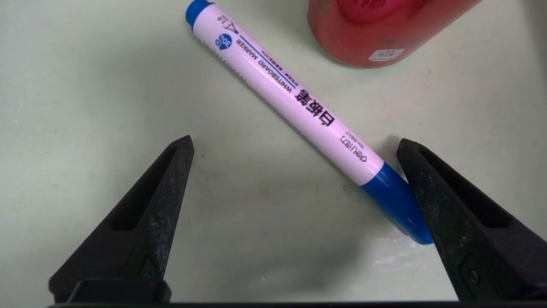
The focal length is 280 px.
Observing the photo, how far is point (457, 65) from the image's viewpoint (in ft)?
0.415

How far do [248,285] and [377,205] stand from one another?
0.072m

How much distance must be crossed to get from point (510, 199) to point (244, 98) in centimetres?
13.3

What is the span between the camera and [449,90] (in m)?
0.127

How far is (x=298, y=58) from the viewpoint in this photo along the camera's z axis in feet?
0.422

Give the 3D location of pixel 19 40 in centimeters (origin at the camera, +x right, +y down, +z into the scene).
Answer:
(-12.4, -5.6, 13.4)

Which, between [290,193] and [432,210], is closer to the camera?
[432,210]

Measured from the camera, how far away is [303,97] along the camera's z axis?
0.115 metres

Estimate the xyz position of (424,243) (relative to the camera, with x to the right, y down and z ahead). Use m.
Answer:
(0.066, 0.038, 0.119)

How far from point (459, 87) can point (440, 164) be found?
0.051 metres

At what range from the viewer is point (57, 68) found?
134mm

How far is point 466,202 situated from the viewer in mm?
86

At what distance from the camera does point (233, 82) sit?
13.0 centimetres

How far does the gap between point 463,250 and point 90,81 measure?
0.547 ft

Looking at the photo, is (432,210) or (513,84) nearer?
(432,210)

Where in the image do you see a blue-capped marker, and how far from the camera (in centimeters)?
[290, 102], 11.6 centimeters

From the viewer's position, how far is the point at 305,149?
130 millimetres
